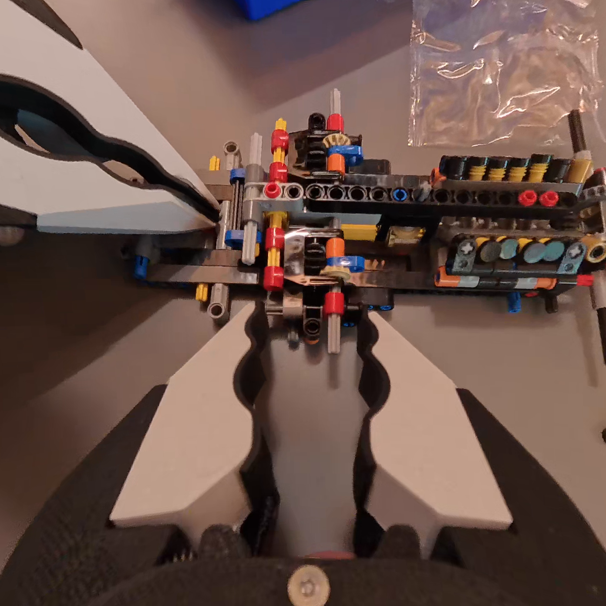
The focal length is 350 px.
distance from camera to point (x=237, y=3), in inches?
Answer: Relative to the camera, point (x=237, y=3) sits at a depth of 8.8 in.
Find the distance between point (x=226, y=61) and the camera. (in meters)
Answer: Along the camera's viewing axis, point (x=226, y=61) is 0.213 m out.
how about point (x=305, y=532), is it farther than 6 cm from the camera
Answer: yes
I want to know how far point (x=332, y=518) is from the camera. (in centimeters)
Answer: The camera sees point (x=332, y=518) at a depth of 12.7 cm.
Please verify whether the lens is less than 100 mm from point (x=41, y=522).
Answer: yes
